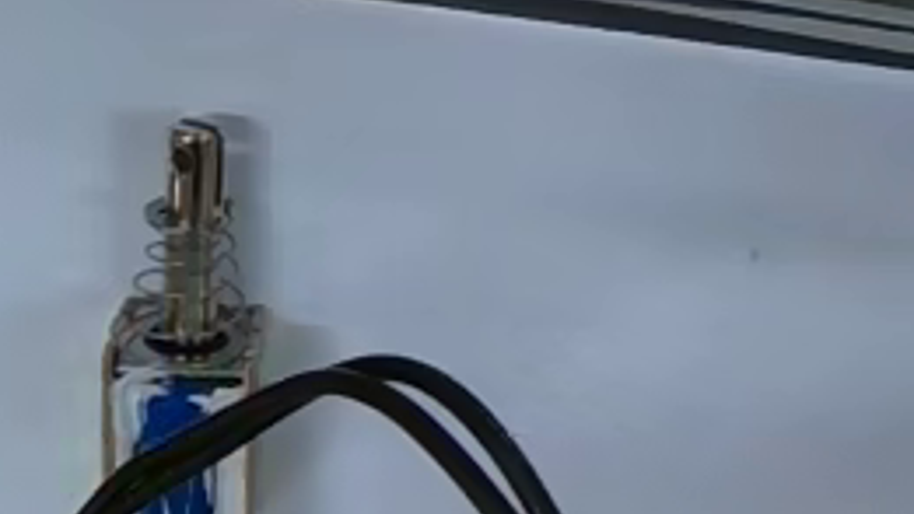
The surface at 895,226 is 0.0 centimeters above the table.
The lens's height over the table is 14.2 centimeters.
